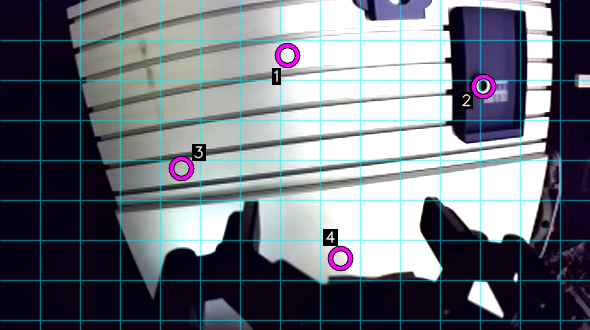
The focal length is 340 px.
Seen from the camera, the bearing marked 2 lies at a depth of 45cm.
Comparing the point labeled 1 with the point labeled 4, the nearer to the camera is the point labeled 1.
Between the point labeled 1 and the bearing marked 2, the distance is 31cm.
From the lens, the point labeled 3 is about 51cm away.
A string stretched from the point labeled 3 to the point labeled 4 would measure 31cm.
